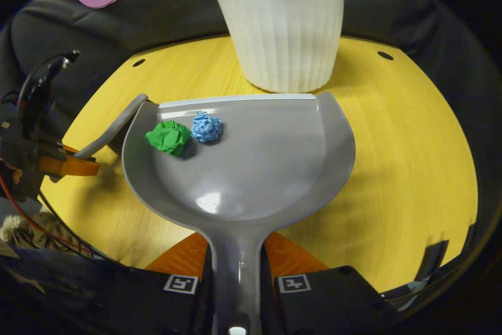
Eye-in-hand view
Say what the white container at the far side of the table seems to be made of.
It seems to be made of plastic.
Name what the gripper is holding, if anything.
a grey dustpan
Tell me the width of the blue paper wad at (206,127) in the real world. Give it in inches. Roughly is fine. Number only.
1
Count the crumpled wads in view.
two
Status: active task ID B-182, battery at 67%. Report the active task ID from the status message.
B-182
